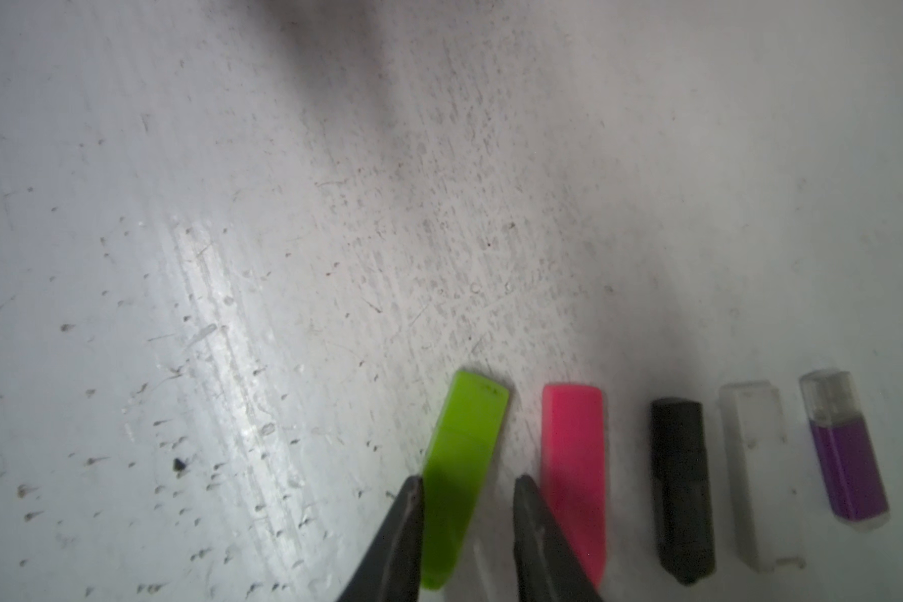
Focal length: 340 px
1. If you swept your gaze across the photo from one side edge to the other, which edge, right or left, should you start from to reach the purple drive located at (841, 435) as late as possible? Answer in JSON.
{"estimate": "left"}
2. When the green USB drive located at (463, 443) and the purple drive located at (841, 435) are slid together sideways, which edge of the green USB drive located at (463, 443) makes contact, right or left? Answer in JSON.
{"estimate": "right"}
